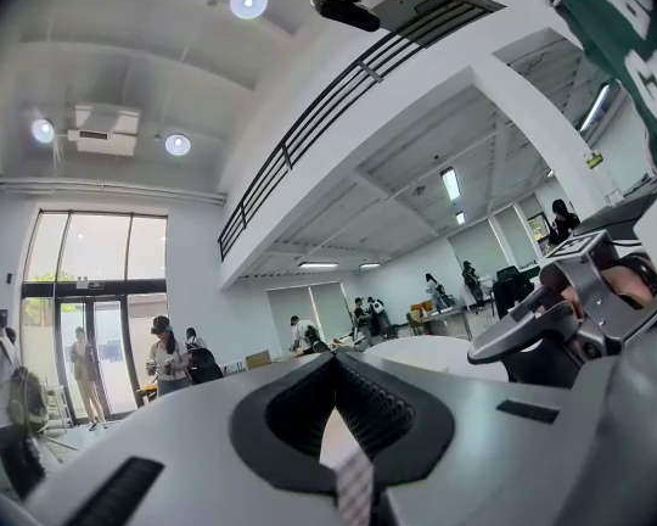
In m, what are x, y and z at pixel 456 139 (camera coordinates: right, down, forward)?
(1.679, -1.635, 1.848)

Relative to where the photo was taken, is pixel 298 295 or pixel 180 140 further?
pixel 298 295

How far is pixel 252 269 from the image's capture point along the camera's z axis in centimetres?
412.8

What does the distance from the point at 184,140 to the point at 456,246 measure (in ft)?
25.308

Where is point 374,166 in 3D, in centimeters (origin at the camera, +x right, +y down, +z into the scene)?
(56.4, -121.0, 209.9)

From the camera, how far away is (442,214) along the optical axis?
427.2cm

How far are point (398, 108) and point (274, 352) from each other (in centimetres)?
496.0

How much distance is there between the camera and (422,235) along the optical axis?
5.342 meters

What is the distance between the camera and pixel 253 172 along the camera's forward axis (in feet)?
10.681

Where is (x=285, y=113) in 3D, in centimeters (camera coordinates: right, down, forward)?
(-72.8, -249.1, 254.0)

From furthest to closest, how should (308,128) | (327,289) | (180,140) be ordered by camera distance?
1. (327,289)
2. (180,140)
3. (308,128)

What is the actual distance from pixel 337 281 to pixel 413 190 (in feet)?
14.387

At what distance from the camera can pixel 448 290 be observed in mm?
5128

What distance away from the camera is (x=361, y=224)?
11.734 feet

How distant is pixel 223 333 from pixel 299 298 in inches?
94.89

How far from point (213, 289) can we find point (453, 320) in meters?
5.076

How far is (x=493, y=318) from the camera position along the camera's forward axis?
327.8cm

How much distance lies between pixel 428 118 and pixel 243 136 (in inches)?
144.18

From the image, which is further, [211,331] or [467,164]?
[211,331]

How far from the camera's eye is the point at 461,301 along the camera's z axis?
4.880m

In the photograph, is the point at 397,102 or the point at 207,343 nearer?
the point at 397,102

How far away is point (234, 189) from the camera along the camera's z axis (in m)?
3.962

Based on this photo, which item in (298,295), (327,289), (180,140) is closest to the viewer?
(180,140)
